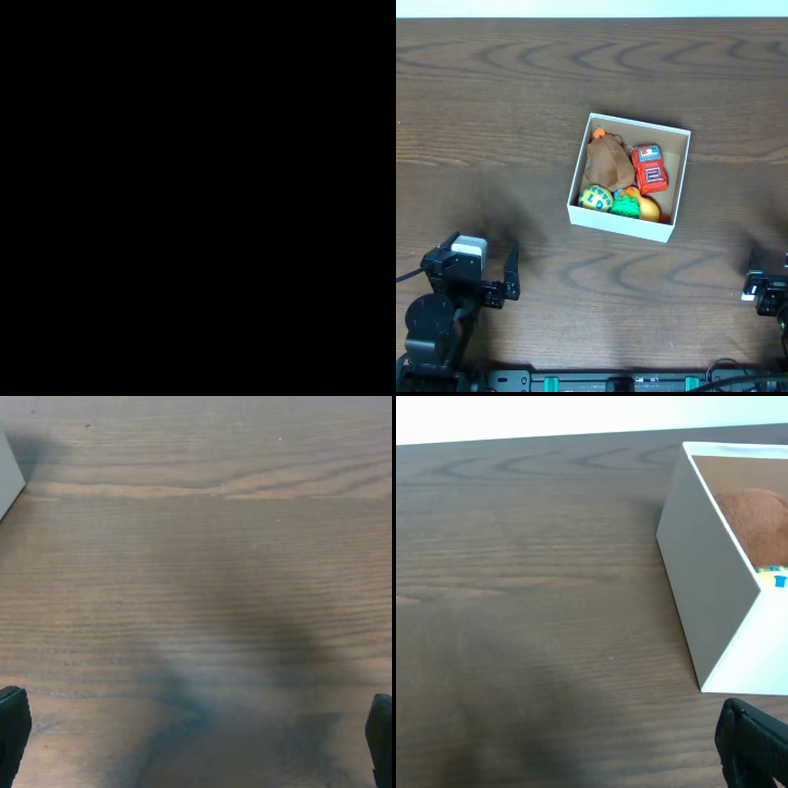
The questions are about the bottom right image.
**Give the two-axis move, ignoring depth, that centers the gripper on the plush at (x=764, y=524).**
Shift it 16.0 cm to the right and 0.5 cm up.

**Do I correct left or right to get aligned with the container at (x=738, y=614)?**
It's right for the container at (x=738, y=614).

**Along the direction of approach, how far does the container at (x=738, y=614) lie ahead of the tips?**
Close to 10.2 cm.

